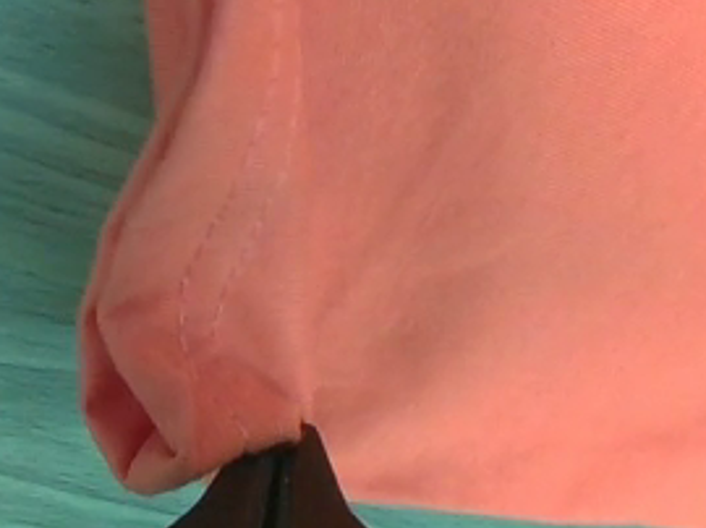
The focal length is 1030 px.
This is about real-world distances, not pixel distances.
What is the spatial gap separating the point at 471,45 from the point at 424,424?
7.0cm

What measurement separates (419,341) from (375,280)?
0.015 meters

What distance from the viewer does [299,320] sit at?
153 mm

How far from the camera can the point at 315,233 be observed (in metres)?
0.147

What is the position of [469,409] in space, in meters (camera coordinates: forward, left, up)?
(0.176, -0.020, -0.025)

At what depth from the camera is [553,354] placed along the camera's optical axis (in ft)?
0.567

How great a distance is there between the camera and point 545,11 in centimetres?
13.2

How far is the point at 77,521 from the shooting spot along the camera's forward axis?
0.584 feet

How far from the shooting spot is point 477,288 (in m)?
0.160

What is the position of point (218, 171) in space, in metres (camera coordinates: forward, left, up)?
(0.133, 0.018, 0.012)

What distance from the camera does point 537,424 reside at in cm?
18.3

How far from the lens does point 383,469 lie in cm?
18.1

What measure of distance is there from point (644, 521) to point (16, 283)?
14.0 cm

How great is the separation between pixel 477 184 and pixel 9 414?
0.263 feet

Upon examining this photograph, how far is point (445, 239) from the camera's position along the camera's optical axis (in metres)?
0.153

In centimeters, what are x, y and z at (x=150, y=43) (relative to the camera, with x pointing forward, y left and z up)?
(12.4, 2.5, 2.7)

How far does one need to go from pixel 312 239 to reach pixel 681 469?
0.330 ft
